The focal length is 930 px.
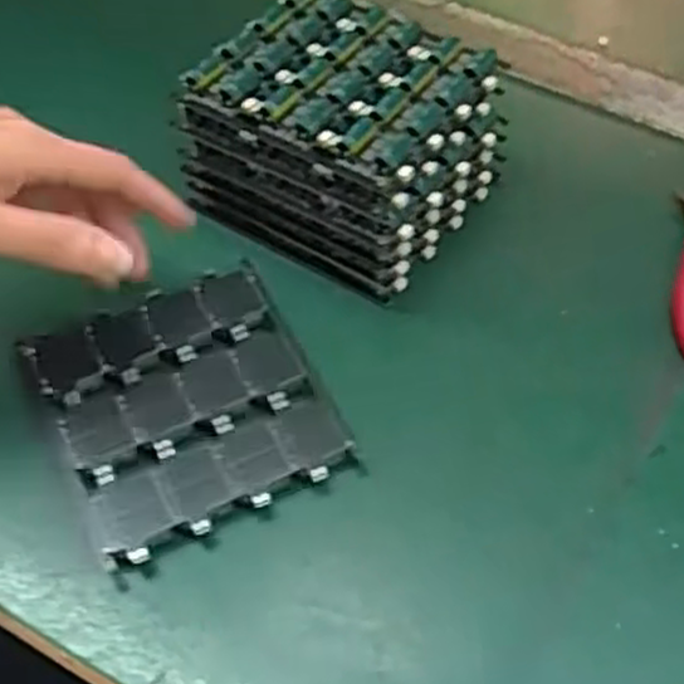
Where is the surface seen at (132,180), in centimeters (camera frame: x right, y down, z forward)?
(-8.5, -6.6, 40.7)

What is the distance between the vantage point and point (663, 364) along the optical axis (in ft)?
1.373

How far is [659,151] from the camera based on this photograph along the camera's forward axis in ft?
1.671

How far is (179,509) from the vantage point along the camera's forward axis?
0.374 metres

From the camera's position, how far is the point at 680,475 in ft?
1.248

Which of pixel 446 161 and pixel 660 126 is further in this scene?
pixel 660 126

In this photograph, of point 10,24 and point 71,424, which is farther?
point 10,24

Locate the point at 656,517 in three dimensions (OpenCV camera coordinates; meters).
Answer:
(0.131, 0.073, 0.369)

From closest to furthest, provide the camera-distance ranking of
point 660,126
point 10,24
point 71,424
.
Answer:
point 71,424
point 660,126
point 10,24

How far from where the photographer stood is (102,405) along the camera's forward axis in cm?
41.4

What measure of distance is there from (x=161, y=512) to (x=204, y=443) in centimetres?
3.7

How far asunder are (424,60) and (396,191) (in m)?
0.078

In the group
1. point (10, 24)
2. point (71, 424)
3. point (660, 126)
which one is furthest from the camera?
point (10, 24)

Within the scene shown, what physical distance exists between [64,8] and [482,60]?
0.378 meters

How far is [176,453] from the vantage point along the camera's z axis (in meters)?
0.394

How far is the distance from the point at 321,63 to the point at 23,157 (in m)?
0.149

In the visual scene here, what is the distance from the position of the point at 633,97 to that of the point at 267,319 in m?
0.258

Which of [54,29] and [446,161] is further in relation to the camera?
[54,29]

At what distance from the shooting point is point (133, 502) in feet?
1.245

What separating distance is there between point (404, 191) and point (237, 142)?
85 millimetres

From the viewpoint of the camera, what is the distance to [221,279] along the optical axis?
1.486 feet

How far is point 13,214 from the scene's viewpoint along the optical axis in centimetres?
37.7

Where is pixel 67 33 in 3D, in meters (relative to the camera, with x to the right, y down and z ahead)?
(-0.189, -0.215, 0.699)
